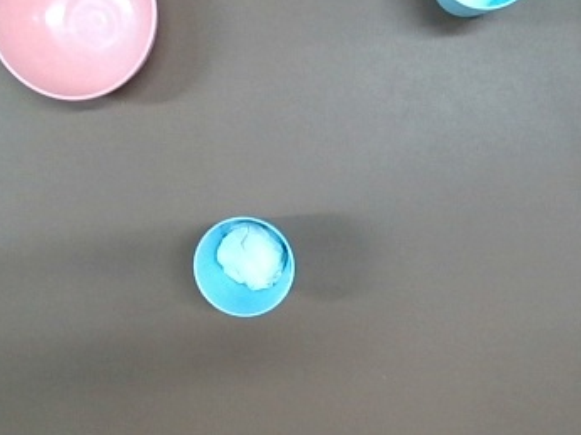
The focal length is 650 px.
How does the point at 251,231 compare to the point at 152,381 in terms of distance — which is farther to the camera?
the point at 152,381

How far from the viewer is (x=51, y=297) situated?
1.952ft

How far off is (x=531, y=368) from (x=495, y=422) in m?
0.059

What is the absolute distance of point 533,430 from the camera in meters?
0.573

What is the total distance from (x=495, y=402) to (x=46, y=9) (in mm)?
512

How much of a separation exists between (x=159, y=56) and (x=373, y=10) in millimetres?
183

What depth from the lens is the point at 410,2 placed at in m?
0.542

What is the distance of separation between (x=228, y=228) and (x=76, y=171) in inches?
5.63

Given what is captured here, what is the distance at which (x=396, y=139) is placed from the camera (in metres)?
0.555

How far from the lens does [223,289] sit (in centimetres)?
55.9

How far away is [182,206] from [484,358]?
0.980 feet

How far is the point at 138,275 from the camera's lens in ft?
1.923

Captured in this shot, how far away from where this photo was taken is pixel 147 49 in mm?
519

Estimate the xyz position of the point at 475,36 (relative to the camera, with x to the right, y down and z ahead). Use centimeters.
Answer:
(15.3, -15.0, 54.1)

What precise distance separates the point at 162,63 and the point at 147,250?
6.37 inches

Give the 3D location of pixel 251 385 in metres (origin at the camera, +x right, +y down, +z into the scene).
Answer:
(-0.035, 0.153, 0.589)

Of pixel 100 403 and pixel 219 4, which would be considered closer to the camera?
pixel 219 4

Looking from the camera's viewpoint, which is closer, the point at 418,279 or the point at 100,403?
the point at 418,279

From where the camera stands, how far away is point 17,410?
2.000ft

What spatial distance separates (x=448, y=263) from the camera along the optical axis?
0.562m

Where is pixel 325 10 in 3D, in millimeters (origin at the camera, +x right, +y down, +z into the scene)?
(30, -170, 548)
